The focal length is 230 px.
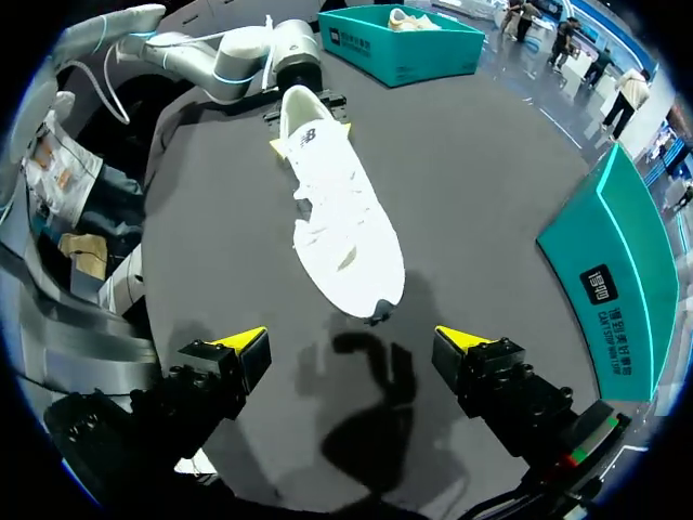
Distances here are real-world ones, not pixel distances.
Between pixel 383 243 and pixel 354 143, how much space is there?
21.4cm

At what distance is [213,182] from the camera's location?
350mm

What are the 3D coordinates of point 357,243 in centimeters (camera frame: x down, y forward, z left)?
(-0.6, 21.6, -0.6)

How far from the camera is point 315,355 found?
24.4 centimetres

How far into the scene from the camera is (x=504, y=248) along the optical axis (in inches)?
10.40

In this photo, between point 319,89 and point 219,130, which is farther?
point 219,130

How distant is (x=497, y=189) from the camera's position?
295mm

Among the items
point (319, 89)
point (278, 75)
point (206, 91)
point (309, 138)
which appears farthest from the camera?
point (206, 91)

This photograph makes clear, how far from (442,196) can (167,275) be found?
0.456 metres

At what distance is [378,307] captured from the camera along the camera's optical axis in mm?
207

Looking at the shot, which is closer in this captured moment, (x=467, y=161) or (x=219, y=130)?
(x=467, y=161)

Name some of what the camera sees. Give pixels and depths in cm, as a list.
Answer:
- shoe (337,207): 21.8 cm

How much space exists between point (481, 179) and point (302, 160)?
0.266 m

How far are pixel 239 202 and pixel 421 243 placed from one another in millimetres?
277

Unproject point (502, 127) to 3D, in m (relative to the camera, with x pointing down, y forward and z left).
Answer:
(-0.250, 0.343, -0.309)

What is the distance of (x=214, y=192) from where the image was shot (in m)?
0.342

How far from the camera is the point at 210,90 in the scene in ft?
1.100

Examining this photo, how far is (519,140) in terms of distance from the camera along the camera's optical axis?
0.330m
